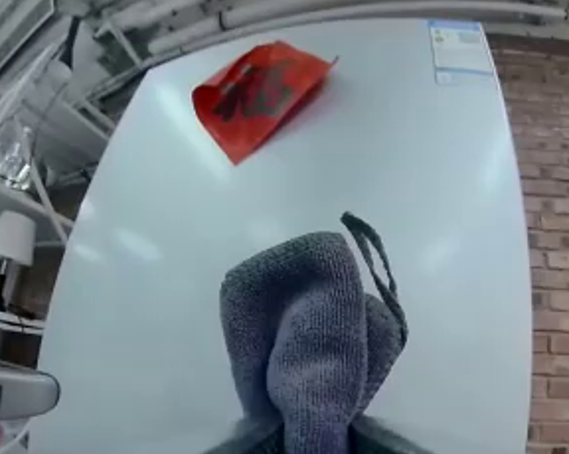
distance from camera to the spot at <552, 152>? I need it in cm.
75.4 centimeters
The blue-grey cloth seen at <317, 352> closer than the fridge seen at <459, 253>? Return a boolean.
True
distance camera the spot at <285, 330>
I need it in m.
0.102 meters
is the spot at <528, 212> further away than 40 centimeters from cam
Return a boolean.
True
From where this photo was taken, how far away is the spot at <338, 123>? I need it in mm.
284 millimeters
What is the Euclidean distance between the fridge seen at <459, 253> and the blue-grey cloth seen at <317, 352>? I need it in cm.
15.9 centimeters
